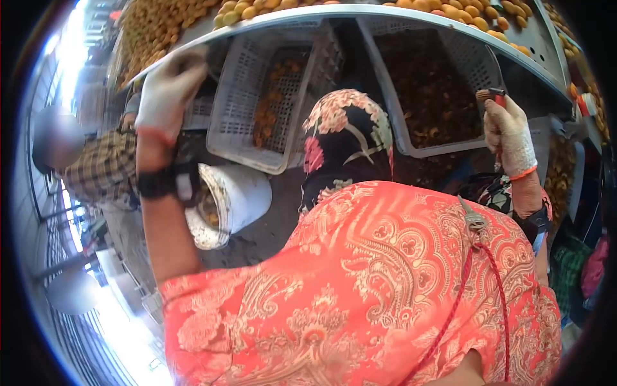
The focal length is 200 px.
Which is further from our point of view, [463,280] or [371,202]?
[371,202]

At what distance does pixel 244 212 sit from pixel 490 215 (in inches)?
28.25

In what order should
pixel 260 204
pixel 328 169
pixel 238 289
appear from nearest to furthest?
pixel 238 289, pixel 328 169, pixel 260 204

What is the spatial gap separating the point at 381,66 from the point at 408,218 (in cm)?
41.3

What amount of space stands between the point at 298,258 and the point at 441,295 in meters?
0.128

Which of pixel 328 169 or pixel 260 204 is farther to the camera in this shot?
pixel 260 204

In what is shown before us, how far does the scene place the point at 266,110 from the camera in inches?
31.56

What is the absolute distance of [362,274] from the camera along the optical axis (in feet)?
0.459

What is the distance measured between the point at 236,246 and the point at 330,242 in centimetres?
108.0

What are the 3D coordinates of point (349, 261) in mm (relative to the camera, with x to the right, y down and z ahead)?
(27, 57, 150)

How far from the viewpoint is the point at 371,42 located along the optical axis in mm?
388

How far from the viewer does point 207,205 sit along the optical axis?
791 millimetres

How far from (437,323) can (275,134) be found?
2.765 ft

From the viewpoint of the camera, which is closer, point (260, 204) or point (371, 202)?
point (371, 202)

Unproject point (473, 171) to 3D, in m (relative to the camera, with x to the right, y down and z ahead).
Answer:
(0.587, -0.068, 0.556)

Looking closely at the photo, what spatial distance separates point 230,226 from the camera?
2.029 ft

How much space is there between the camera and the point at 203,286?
17.5 centimetres

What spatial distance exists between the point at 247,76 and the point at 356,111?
635mm

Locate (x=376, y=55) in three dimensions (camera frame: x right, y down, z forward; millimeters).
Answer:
(153, -338, 392)

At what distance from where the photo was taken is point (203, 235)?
0.717 meters

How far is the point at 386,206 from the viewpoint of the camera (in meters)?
0.175

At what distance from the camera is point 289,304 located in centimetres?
13.4

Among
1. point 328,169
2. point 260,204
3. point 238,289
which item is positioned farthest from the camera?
point 260,204
